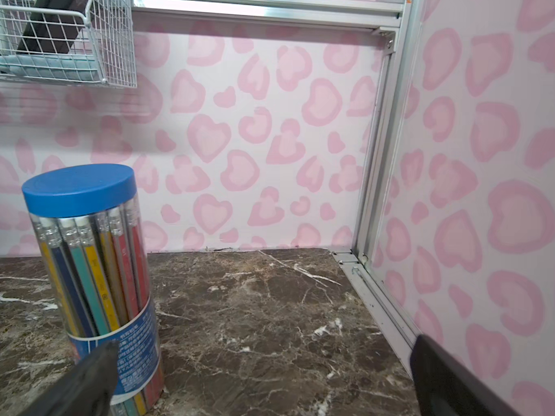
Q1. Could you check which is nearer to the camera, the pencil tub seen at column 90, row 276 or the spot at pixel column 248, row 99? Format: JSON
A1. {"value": "pencil tub seen at column 90, row 276"}

